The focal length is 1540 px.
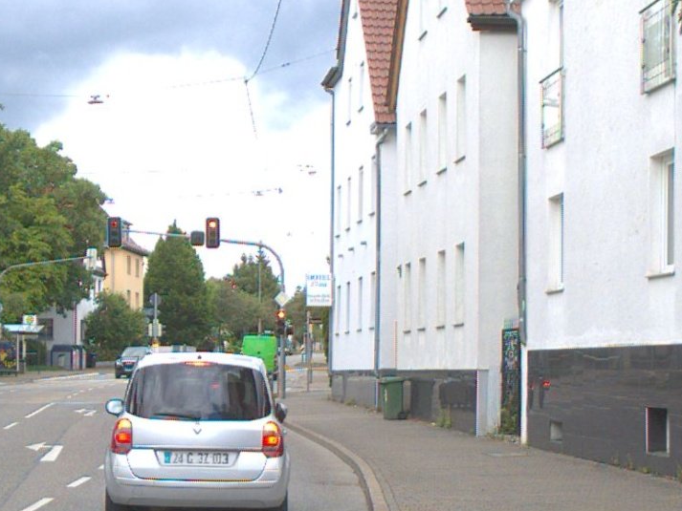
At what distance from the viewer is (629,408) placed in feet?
66.6

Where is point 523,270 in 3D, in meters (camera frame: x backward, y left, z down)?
(-25.49, -2.94, 0.25)

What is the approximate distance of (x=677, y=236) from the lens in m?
19.0

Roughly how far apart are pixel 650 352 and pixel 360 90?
85.1 ft

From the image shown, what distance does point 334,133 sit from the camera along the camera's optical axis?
164 ft

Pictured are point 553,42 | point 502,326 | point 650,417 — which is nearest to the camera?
point 650,417

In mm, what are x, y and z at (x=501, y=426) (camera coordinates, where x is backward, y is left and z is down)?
(-27673, -2835, 2902)

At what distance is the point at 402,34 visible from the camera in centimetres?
3667

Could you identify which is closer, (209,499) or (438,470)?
(209,499)

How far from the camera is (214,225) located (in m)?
54.2

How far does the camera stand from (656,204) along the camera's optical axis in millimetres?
19703

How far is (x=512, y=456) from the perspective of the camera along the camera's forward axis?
905 inches

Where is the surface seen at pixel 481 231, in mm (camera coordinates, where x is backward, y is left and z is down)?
(-28632, -2538, -409)

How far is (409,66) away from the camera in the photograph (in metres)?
36.0

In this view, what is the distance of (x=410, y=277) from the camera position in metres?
36.2

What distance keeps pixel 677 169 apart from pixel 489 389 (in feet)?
33.0

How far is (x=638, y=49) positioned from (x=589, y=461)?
5.35m

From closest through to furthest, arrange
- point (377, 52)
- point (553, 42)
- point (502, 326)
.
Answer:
1. point (553, 42)
2. point (502, 326)
3. point (377, 52)

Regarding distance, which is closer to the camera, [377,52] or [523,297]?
[523,297]

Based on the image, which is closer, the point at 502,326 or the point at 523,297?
the point at 523,297

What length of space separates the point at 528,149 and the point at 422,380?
10.5 m

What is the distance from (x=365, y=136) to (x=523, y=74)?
18080 millimetres

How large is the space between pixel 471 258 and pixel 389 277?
11.0 meters
